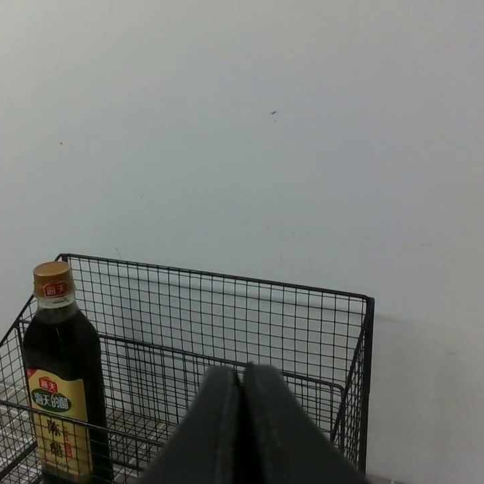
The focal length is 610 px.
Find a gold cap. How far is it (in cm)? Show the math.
Pixel: (51, 274)
Endpoints: (34, 280), (73, 278)
Size in pixels = sqrt((73 - 34)**2 + (280 - 278)**2) = 39 px
True size ~ 3.4 cm
Distance from the camera = focal length * true size / size in pixels = 610 * 3.4 / 39 = 53.2 cm
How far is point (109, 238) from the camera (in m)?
0.747
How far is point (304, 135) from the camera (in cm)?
59.0
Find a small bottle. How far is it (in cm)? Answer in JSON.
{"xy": [60, 338], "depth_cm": 56.1}
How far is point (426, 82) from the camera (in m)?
0.525
